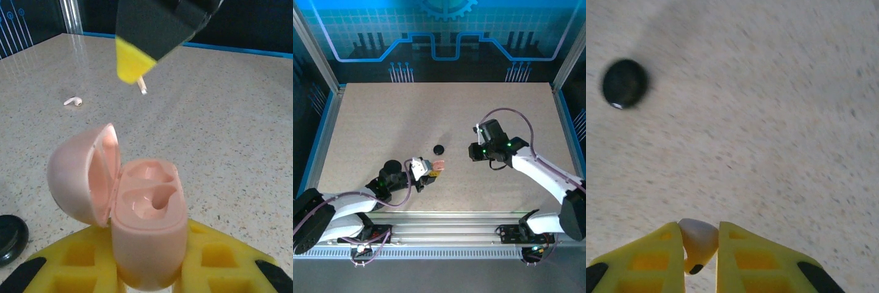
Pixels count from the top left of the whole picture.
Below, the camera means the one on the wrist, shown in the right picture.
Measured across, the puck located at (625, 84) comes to 4.7 centimetres.
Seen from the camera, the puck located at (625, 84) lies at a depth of 22.6 centimetres.
